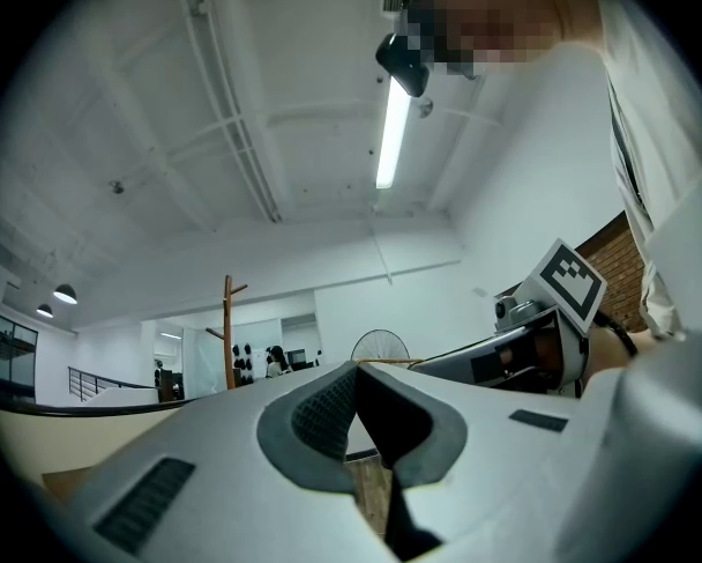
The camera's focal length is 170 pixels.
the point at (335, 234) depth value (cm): 263
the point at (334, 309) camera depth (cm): 226
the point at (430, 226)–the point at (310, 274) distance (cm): 213
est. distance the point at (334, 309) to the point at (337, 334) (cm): 33
